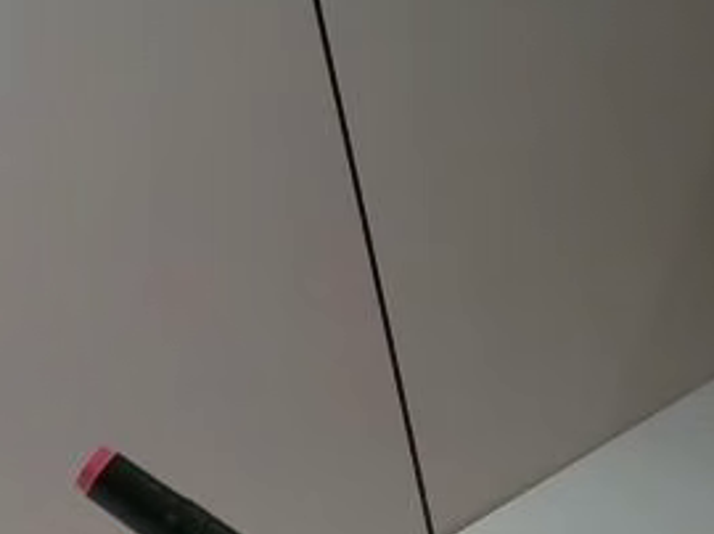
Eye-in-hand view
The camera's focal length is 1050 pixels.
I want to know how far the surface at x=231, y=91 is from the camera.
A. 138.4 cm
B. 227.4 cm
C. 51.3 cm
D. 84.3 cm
C
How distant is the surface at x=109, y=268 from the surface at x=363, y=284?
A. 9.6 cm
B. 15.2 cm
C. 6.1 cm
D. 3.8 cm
B
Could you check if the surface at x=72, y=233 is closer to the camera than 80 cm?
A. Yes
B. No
A
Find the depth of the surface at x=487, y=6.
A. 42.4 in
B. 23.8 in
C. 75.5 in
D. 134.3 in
B
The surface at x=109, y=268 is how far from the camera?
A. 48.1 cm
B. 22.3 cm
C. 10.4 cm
A
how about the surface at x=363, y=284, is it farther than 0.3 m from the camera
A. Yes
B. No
A
